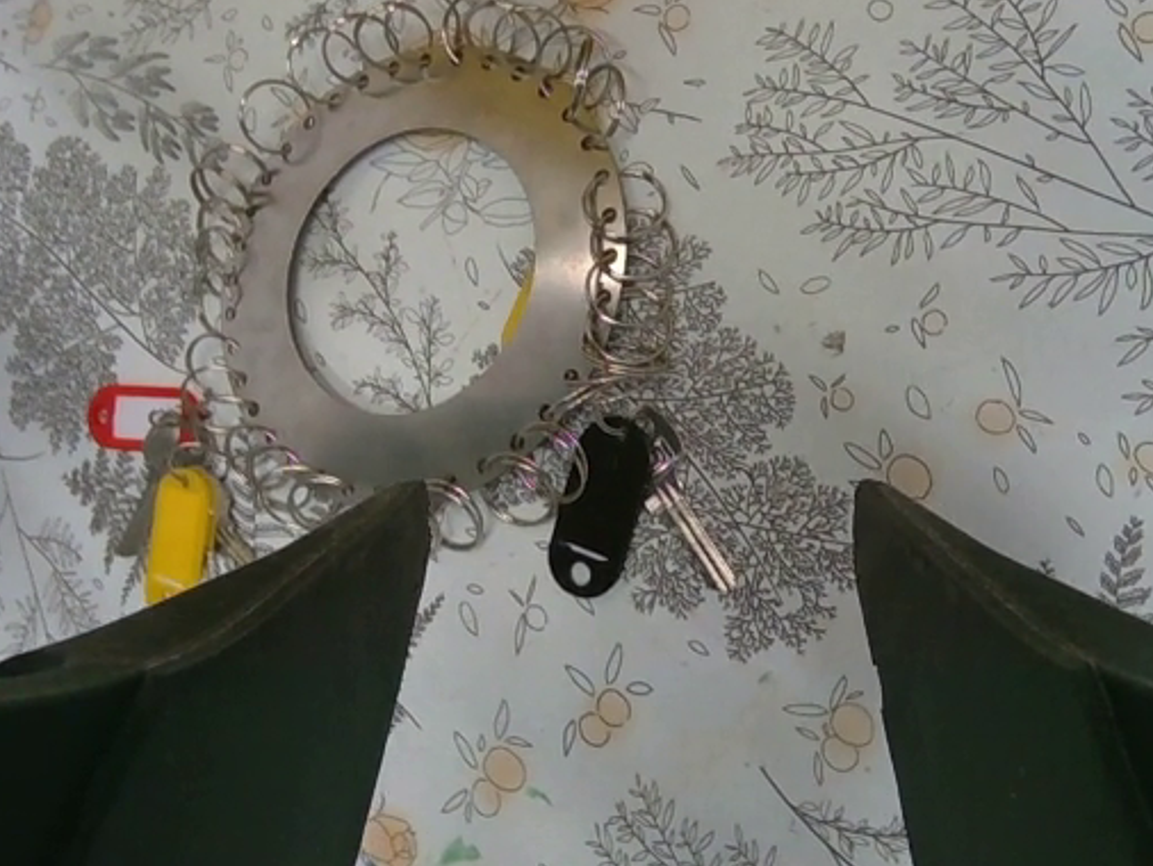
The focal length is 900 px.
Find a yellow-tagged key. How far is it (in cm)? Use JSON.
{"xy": [185, 504], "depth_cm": 28.2}
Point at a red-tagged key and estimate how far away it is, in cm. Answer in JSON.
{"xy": [121, 411], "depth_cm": 30.3}
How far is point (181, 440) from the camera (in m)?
0.290
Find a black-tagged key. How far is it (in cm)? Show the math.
Pixel: (591, 527)
Edge pixels: (576, 596), (628, 421)
Size in the image = √((628 − 576)² + (596 − 421)²) = 183 px
True size ≈ 4.8 cm
Distance = focal length × true size / size in the image = 900 × 4.8 / 183 = 23.6 cm
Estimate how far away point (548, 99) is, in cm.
25.7
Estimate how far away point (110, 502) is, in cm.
30.1
